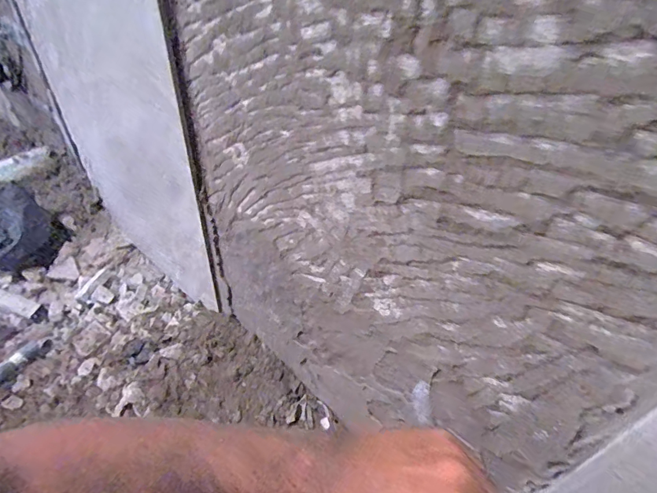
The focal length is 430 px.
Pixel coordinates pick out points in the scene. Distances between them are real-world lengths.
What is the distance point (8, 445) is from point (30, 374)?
2.311 feet

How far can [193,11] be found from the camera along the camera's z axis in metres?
0.488

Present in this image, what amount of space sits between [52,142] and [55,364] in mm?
701

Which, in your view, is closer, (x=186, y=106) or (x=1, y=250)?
(x=186, y=106)

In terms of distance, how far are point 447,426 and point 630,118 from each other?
0.414 m

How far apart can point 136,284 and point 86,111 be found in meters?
0.459

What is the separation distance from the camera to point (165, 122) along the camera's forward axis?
1098mm

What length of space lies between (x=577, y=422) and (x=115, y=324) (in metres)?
0.916

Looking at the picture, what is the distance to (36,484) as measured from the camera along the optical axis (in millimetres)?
289

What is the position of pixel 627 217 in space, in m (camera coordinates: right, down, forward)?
(0.191, -0.019, 0.268)

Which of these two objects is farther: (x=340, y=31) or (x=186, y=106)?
(x=186, y=106)

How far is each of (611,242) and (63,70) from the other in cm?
114.8

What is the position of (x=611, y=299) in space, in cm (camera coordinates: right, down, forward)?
(20.5, 3.8, 30.3)

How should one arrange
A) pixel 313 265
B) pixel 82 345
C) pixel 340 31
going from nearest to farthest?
1. pixel 340 31
2. pixel 313 265
3. pixel 82 345

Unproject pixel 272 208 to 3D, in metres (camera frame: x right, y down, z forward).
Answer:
(-0.075, -0.051, 0.576)

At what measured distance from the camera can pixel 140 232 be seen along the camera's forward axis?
1.161 meters

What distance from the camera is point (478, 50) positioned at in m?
0.285

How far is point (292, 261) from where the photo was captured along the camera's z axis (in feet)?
1.998

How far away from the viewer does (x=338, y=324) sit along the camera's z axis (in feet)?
1.990

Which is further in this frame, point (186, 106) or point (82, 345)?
point (82, 345)

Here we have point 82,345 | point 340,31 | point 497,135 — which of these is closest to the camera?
point 497,135

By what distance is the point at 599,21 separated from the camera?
231 mm

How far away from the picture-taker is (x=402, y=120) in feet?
1.170
